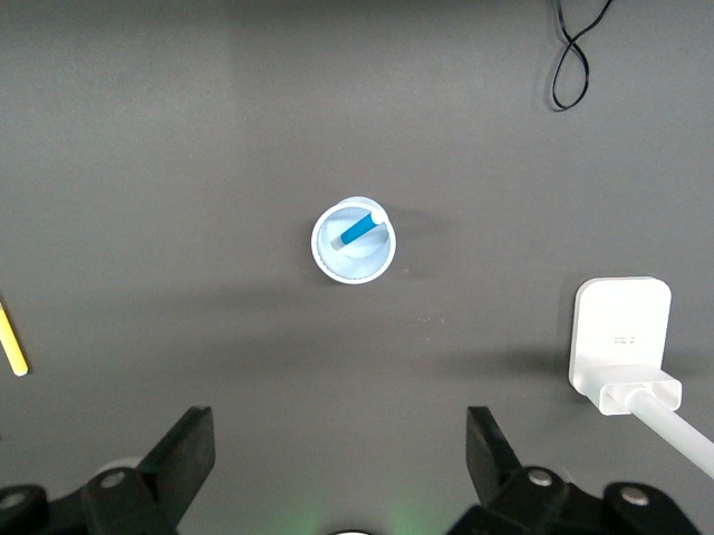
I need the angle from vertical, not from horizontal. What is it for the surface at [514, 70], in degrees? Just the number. 90
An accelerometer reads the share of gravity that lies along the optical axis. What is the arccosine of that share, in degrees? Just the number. 14
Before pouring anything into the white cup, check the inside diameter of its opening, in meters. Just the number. 0.084
